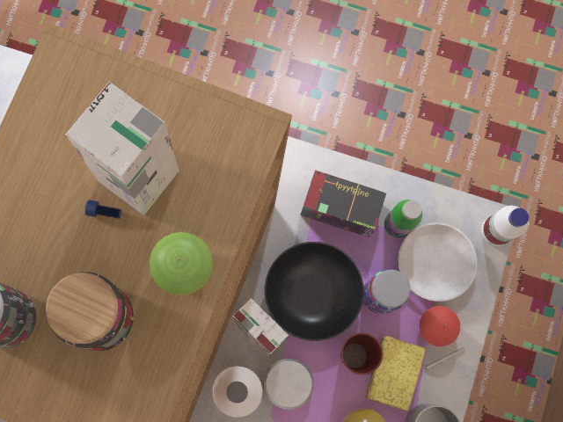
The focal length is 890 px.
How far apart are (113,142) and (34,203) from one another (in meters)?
0.232

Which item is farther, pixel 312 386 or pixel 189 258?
pixel 312 386

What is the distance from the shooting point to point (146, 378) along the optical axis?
991 mm

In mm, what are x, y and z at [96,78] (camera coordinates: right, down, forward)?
(-221, -158, 1056)

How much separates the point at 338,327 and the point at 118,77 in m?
0.659

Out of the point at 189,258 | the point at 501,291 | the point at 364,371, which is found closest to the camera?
the point at 189,258

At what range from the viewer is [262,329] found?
1.361 metres

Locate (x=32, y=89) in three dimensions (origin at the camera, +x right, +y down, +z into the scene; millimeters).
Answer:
(-295, -145, 1050)

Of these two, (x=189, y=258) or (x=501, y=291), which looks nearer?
(x=189, y=258)

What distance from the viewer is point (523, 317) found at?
2.234 meters

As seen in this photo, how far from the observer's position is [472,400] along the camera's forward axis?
2.189 m

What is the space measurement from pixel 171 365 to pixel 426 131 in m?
1.461

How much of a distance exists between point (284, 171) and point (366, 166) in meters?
0.149

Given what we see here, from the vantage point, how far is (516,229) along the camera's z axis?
1.492m

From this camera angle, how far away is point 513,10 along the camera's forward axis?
2392mm

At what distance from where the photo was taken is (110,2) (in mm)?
2346

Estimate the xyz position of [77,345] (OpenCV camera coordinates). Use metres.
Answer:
(-0.205, 0.135, 0.890)

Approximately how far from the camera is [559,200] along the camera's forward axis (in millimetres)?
2296

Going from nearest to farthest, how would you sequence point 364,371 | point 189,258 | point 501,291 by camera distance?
point 189,258 < point 364,371 < point 501,291

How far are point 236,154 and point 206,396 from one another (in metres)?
0.621

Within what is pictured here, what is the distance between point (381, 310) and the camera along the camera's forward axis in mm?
1504

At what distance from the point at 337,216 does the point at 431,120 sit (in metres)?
0.892
